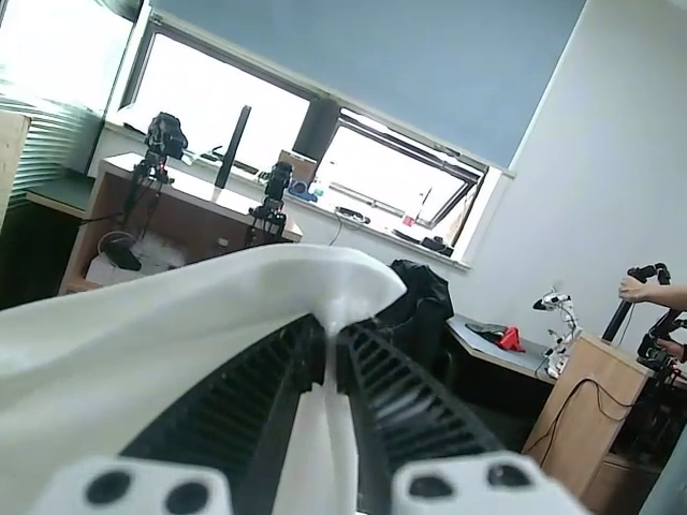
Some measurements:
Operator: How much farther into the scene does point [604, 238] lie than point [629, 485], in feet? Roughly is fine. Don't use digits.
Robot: three feet
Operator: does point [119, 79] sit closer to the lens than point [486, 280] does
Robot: yes
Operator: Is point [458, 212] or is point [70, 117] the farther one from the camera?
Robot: point [458, 212]
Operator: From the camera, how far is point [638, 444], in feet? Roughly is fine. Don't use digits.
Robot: six feet
